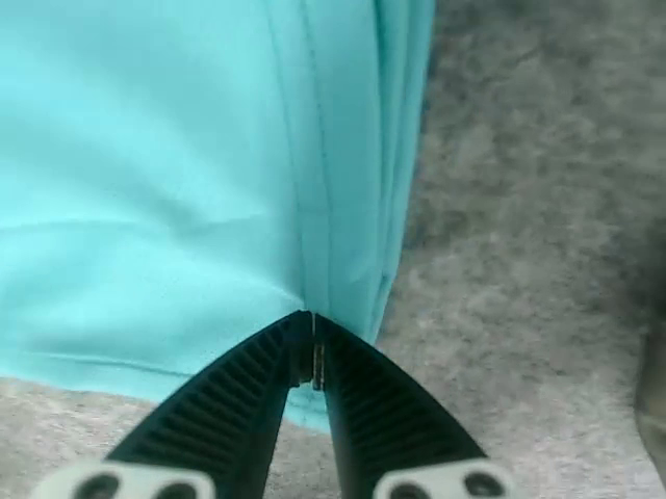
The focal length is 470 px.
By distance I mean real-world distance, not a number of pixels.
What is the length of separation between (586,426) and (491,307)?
79 millimetres

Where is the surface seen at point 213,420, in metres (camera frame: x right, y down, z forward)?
(-0.025, 0.033, 0.090)

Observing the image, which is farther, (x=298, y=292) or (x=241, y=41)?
(x=298, y=292)

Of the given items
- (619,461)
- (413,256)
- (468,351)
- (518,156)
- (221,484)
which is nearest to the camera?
(221,484)

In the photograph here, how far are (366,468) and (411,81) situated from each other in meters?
0.071

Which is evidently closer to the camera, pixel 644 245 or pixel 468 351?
pixel 644 245

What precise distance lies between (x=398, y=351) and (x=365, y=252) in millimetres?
52

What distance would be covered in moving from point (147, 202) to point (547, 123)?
0.310 ft

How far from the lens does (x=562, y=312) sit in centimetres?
13.5

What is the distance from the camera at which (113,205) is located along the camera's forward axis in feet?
0.391

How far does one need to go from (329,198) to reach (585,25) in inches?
2.35

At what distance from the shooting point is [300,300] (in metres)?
0.131

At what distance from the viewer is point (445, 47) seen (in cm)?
8.8

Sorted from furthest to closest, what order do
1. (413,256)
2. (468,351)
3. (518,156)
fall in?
(468,351), (413,256), (518,156)

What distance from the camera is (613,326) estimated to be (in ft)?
0.450

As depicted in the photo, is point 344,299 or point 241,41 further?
point 344,299

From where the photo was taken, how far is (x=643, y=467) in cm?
19.3

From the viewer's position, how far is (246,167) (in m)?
0.108

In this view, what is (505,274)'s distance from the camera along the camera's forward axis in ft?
0.416

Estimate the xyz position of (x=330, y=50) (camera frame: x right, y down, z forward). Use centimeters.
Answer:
(-0.2, -3.8, 8.9)

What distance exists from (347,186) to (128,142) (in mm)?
51

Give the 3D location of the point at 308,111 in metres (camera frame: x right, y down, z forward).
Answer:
(-0.007, -0.029, 0.097)

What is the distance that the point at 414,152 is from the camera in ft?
0.335
